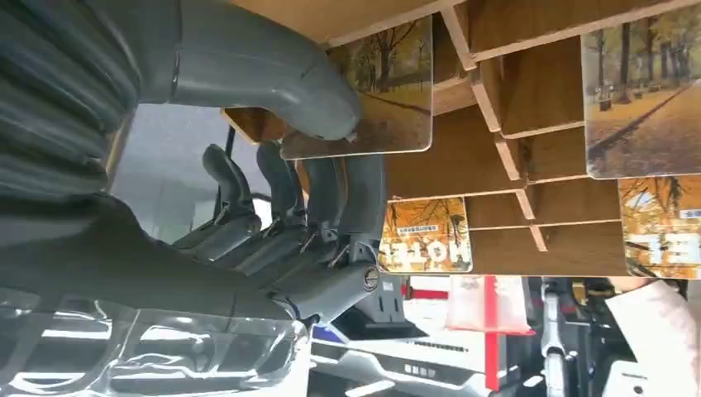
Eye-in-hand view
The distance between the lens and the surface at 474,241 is 18.9 cm.
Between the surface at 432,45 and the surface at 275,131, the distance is 8.9 cm.
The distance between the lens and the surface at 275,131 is 17.7 cm.
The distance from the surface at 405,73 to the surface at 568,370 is 208.2 cm.
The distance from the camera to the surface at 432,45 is 11.9 cm.
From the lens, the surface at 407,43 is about 12.2 cm away.
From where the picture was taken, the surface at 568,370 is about 171.2 cm away.
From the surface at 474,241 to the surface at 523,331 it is 22.9 cm.
